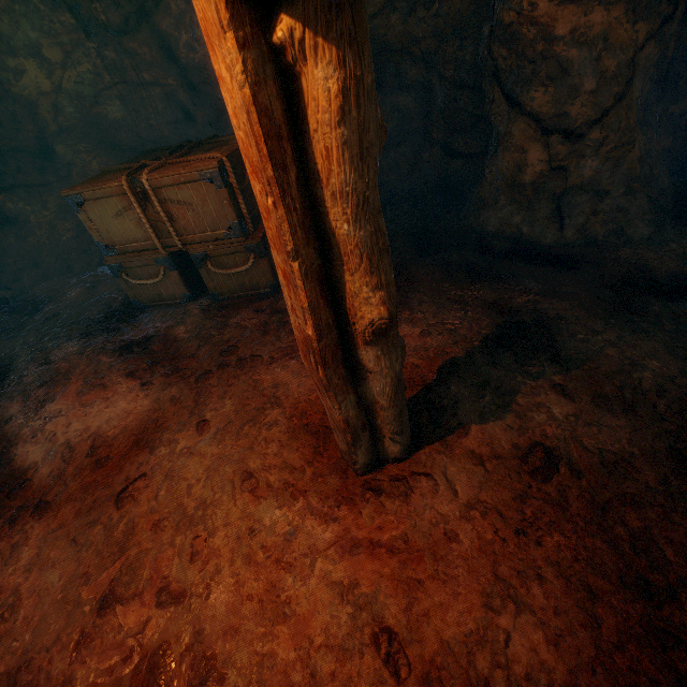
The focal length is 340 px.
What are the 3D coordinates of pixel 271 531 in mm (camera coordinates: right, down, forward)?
(-474, 1232, 2246)

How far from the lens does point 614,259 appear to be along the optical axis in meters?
3.92

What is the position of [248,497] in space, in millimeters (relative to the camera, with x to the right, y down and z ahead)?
(-677, 1098, 2449)

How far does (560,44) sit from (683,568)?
15.0 feet

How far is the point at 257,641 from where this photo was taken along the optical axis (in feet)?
6.10

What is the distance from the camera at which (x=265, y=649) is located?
5.97 ft

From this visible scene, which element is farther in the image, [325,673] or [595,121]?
[595,121]

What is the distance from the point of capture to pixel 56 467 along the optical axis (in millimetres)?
3055

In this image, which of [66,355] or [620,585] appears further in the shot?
[66,355]

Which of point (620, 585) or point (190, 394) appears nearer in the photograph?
point (620, 585)

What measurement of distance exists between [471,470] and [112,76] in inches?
353

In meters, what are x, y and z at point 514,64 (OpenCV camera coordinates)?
(1.97, -3.20, 3.95)

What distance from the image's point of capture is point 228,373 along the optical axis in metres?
3.65

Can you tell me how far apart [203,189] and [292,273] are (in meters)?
3.18

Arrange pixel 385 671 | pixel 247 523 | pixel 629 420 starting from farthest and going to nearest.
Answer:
1. pixel 629 420
2. pixel 247 523
3. pixel 385 671

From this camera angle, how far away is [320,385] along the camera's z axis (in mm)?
1928

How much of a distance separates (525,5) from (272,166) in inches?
163

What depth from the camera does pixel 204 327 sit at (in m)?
4.38

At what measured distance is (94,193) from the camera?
4.04 metres

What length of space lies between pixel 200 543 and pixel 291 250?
209cm

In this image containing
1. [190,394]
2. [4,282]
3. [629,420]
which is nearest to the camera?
[629,420]

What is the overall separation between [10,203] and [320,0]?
28.0 ft

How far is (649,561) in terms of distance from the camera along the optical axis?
6.02ft
